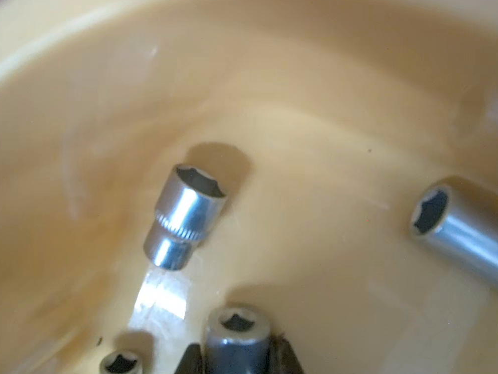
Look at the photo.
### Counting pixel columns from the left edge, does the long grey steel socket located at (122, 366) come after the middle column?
No.

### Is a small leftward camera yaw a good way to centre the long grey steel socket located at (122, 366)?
Yes.

